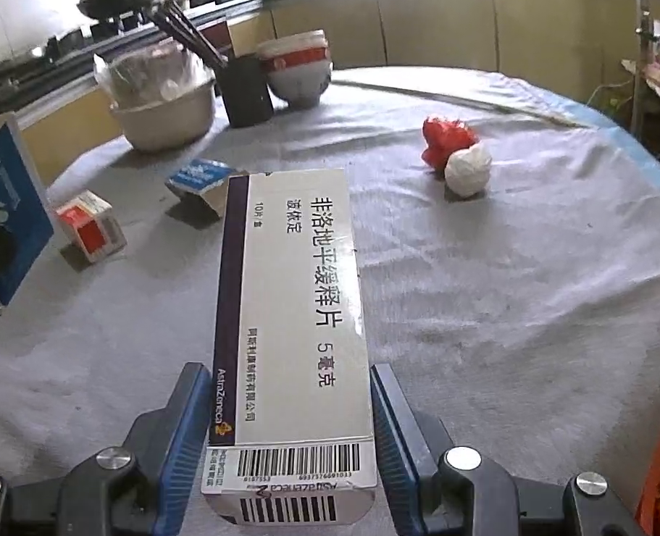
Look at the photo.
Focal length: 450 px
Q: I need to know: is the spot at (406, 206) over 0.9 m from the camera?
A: No
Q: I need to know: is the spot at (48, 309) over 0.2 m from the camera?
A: Yes
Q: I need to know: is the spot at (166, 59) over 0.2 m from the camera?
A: Yes
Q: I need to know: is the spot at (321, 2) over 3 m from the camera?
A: No
